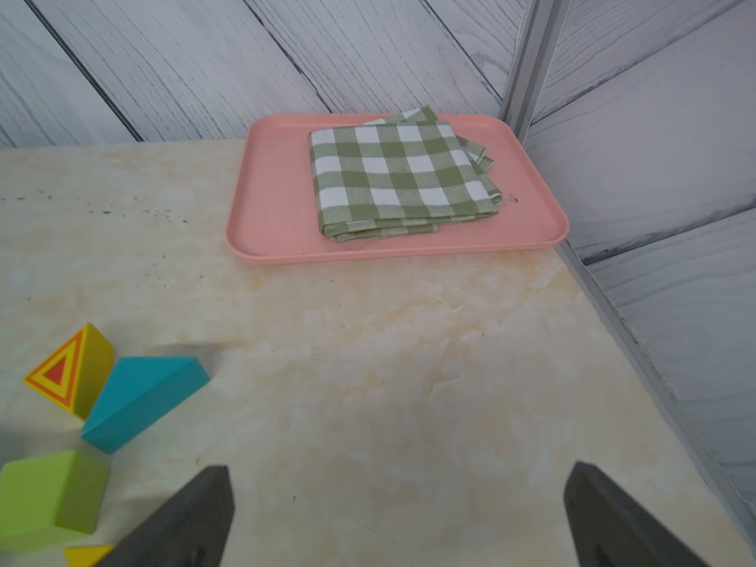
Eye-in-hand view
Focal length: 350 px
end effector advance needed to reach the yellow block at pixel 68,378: 8.0 cm.
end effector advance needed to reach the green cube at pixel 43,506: 2.8 cm.
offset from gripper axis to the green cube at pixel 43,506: 15.3 cm left, then 6.2 cm down.
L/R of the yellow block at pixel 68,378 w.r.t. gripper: Left.
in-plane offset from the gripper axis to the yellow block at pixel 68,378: 17.9 cm left, then 4.3 cm down.
